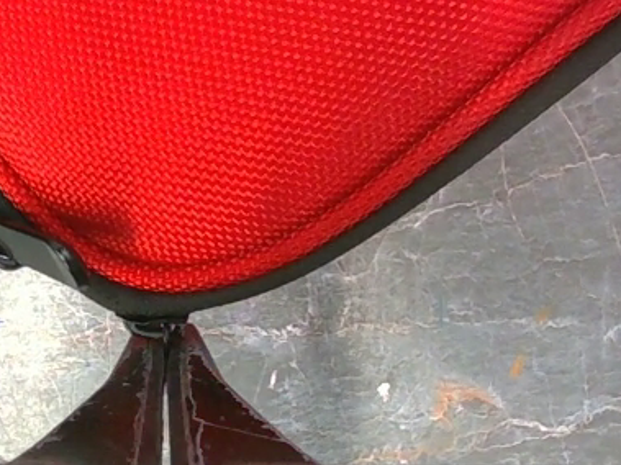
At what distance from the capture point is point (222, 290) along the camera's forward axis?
4.67 inches

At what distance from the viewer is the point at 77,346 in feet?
0.70

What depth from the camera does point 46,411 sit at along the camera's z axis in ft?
0.71

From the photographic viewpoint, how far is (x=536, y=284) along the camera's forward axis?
0.709 feet

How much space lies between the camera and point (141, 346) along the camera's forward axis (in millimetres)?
124

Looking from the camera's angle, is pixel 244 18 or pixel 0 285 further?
pixel 0 285

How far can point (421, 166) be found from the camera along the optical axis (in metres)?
0.12

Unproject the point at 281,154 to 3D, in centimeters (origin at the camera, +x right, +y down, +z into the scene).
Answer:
(-0.5, -1.2, 11.4)

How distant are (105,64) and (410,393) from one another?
0.14 m

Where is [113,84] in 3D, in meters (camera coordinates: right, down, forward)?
(-0.032, -0.024, 0.113)

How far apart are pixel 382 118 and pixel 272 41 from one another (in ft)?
0.07

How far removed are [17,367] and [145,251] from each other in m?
0.12

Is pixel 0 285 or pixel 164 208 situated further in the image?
pixel 0 285

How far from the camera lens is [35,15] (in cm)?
11.1

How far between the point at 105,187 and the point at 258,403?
0.394ft

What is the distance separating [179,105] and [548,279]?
0.456 ft

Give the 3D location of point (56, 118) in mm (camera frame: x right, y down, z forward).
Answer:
(-42, -19, 114)

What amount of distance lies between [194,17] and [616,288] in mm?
156

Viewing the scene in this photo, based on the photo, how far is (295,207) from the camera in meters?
0.12

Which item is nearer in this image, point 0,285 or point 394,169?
point 394,169

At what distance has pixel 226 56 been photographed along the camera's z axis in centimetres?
11.2
